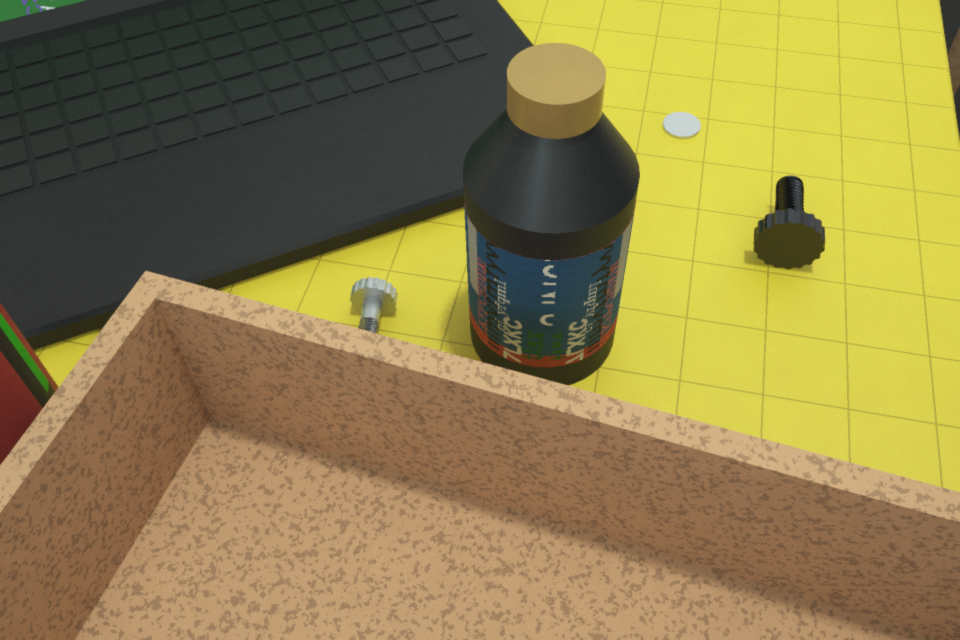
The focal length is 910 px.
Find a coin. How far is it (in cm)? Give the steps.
Location: (681, 125)
Edges: (662, 125), (700, 125)
Size in the image = 700 − 662 = 38 px
Physical size ≈ 1.9 cm
Distance from the camera = focal length × physical size ÷ size in the image = 910 × 1.9 ÷ 38 = 45.5 cm
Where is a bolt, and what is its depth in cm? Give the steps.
Location: (373, 301)
Edges: (350, 298), (392, 309)
Size in the image = √((392 − 350)² + (309 − 298)²) = 43 px
Physical size ≈ 1.8 cm
Distance from the camera = focal length × physical size ÷ size in the image = 910 × 1.8 ÷ 43 = 38.1 cm
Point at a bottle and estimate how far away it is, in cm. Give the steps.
Location: (549, 219)
Edges: (464, 197), (632, 224)
Size in the image = √((632 − 464)² + (224 − 197)²) = 170 px
Physical size ≈ 5.7 cm
Distance from the camera = focal length × physical size ÷ size in the image = 910 × 5.7 ÷ 170 = 30.5 cm
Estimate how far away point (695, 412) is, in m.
0.35
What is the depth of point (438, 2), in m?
0.50
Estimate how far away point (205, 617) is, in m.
0.30
